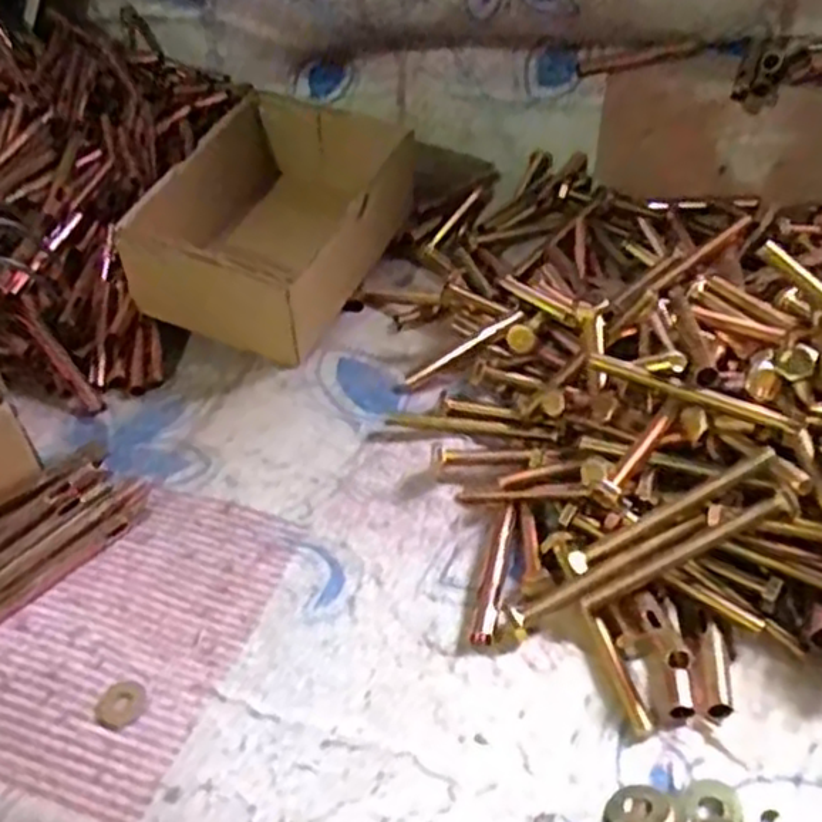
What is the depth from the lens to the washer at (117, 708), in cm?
40.4
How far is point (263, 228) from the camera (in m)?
0.568
